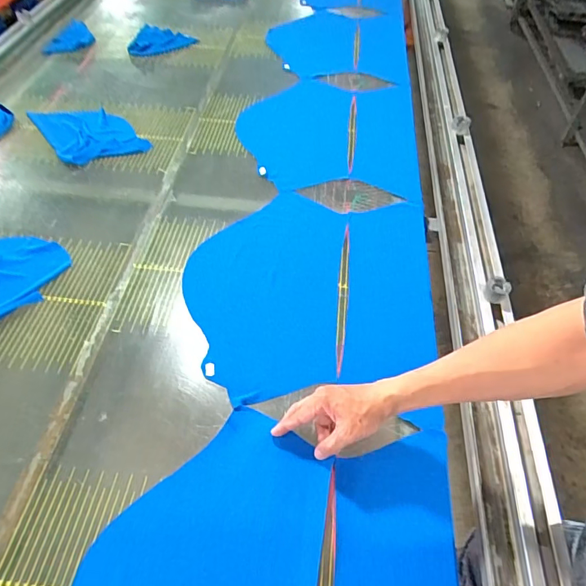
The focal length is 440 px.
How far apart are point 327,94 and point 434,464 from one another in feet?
3.153

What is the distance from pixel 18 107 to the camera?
116.5 centimetres

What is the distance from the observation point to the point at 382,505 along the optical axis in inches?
22.60

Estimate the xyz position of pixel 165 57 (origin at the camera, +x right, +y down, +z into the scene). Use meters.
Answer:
(-0.377, -0.695, 1.314)

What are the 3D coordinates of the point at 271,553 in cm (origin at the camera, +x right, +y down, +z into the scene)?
(-2.7, 31.8, 54.1)

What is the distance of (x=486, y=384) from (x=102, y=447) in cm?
50.7

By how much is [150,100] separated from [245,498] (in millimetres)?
1049

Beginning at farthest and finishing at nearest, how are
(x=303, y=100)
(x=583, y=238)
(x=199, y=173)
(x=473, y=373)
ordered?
(x=583, y=238) → (x=303, y=100) → (x=199, y=173) → (x=473, y=373)

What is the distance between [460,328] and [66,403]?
2.082ft

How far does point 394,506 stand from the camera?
0.572 m

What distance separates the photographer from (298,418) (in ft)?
1.927

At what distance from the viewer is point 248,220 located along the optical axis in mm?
880

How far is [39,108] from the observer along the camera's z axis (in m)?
1.174

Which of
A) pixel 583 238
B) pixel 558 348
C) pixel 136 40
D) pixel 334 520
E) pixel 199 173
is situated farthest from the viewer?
pixel 583 238

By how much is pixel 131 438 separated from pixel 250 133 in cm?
79.4

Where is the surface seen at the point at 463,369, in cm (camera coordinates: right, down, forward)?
(19.0, 8.6, 49.6)

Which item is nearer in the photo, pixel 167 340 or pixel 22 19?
pixel 167 340

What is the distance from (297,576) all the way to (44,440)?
39.1 centimetres

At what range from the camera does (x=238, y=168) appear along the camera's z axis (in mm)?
1005

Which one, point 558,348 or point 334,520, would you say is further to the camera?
point 334,520

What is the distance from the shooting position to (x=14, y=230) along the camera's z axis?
0.879 meters

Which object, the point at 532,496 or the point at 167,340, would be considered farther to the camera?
the point at 167,340

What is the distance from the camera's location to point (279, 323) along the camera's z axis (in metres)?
0.760
